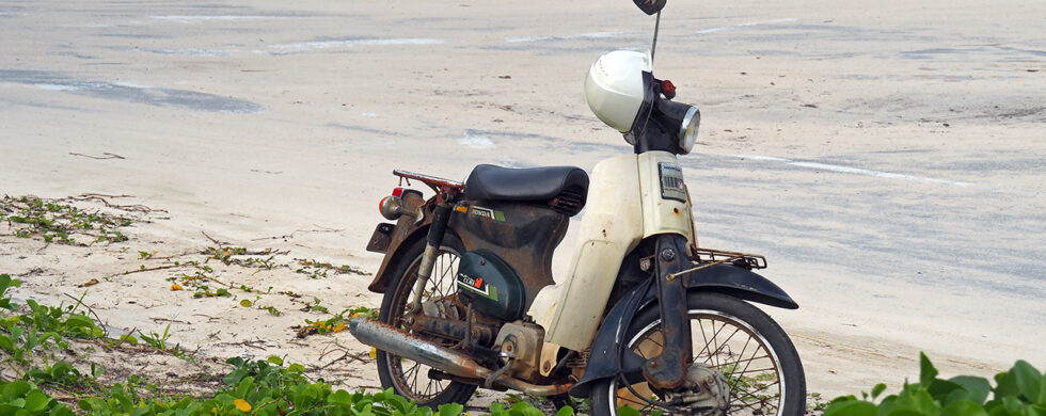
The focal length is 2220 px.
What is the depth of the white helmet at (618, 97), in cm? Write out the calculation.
Edges: (623, 50), (623, 133)
Actual size ≈ 30.9 cm
Size in pixels = 133 - 50 = 83 px
Depth = focal length * actual size / size in pixels = 2220 * 30.9 / 83 = 826.5 cm
